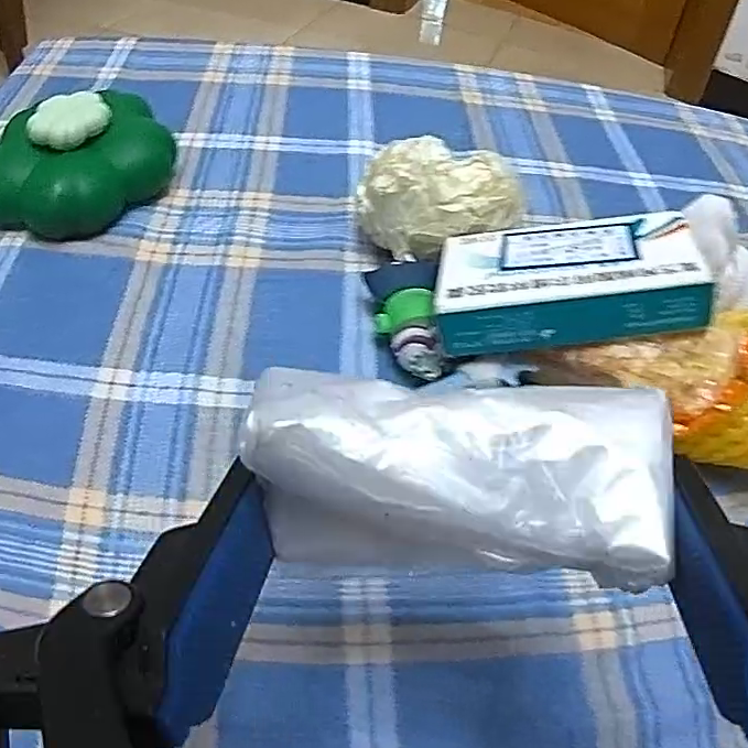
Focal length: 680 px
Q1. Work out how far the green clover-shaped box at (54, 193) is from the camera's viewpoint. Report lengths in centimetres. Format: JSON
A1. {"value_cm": 23.7}

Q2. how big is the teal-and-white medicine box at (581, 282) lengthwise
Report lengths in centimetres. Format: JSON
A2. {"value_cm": 8.9}

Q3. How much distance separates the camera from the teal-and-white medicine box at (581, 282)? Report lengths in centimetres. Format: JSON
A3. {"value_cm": 21.5}

